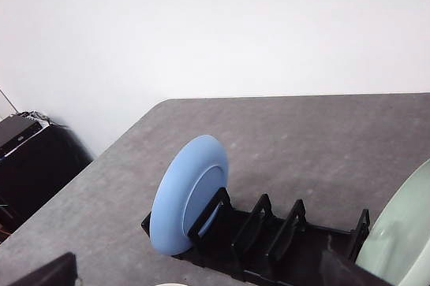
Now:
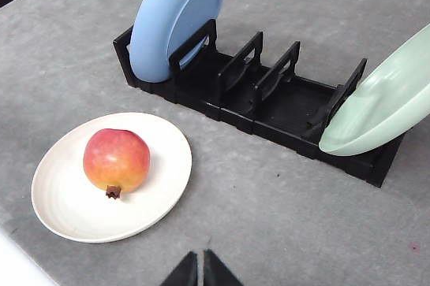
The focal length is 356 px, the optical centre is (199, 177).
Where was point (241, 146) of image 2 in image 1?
out of view
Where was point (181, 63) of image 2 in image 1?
[200, 232]
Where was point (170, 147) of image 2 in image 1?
out of view
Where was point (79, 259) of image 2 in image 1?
out of view
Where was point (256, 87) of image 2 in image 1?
[266, 254]
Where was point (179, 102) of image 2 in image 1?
[206, 266]
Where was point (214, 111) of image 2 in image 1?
[238, 273]
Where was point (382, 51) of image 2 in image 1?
[391, 180]
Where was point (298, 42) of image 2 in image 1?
[300, 199]
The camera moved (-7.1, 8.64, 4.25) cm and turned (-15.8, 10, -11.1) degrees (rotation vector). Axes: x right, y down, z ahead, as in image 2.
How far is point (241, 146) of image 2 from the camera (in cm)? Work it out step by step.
Match in image 1: out of view, so can't triangulate
Estimated depth: about 47.2 cm
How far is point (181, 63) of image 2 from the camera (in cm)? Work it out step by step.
Match in image 1: (200, 232)
Lens distortion: small
Corrected for the turn = (200, 232) rotated by (15.8, -10, 11.1) degrees = (136, 127)
Disparity in y = 127 - 63 = 64 px
Pixels from centre = 127 - 177 = -50 px
Depth = (focal length * move down - pixels from centre * move ahead) / disparity = (356 * 8.64 - (-50) * 4.25) / 64 = (3075.84 - (-212.5)) / 64 = 3288.34 / 64 = 51.4 cm
